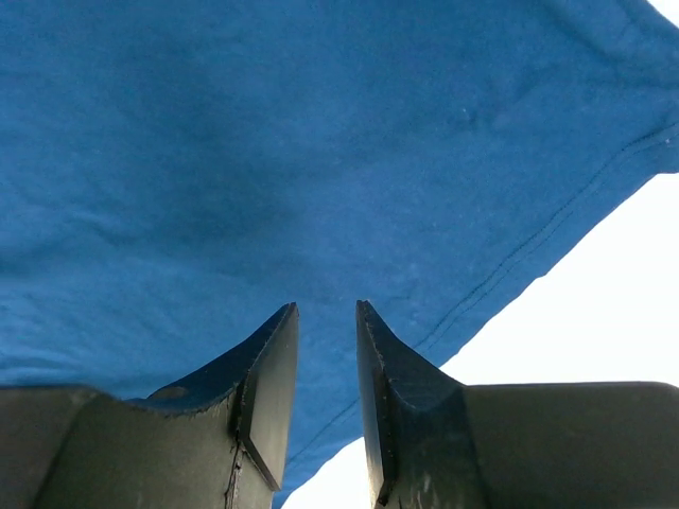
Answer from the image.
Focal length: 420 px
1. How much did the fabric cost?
Can't tell its price from the photo.
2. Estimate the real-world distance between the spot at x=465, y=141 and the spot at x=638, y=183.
I get 0.101 m.
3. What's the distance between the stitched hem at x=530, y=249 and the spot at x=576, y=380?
I get 0.117 m.
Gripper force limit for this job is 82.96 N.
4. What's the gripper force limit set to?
82.96 N
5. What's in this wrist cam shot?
Two dark gripper fingers are over a blue piece of fabric with a stitched edge, lying on a white surface.
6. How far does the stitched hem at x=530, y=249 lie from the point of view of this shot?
Approximately 0.245 m.
